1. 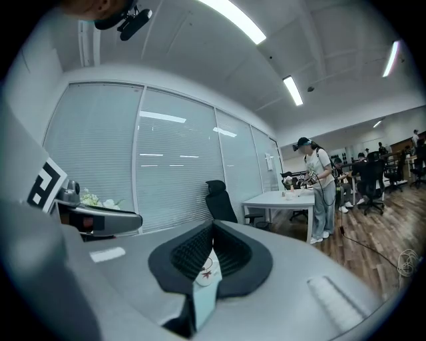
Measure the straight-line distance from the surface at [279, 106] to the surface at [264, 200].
The distance is about 3.66 metres.
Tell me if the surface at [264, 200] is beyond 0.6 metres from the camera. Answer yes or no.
yes
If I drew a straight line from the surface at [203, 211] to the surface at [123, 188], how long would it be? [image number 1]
Around 0.86 metres.
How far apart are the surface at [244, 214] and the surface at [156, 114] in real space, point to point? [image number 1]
Roughly 1.87 metres.
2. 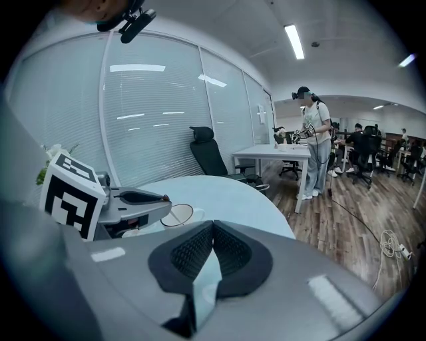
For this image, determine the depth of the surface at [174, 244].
0.06 metres, roughly.
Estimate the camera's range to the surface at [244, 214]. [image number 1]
Looks like 1.55 metres.
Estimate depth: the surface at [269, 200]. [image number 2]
Estimated at 0.35 metres.
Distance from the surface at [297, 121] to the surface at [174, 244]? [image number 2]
I'd say 4.88 metres.
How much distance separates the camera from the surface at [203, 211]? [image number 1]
The depth is 1.12 metres.
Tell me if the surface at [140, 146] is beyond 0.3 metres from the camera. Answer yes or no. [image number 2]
yes
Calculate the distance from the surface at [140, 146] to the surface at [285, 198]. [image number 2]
The distance is about 1.97 metres.
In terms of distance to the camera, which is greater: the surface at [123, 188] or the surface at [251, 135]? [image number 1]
The surface at [251, 135] is more distant.
